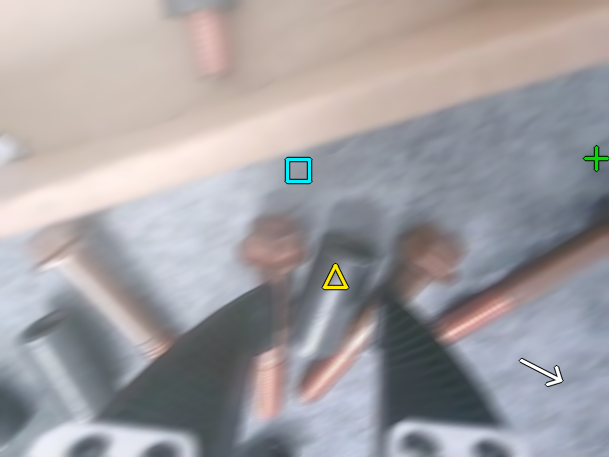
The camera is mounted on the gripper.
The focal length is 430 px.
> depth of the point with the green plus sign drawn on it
Approximately 12.0 centimetres.
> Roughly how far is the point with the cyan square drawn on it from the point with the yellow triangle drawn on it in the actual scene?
Approximately 3.2 centimetres.
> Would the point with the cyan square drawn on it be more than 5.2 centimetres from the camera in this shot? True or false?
True.
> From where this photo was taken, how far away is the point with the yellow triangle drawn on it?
Approximately 11.8 centimetres.
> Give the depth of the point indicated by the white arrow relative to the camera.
Approximately 15.0 centimetres.
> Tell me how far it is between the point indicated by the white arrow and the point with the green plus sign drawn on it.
Approximately 7.9 centimetres.
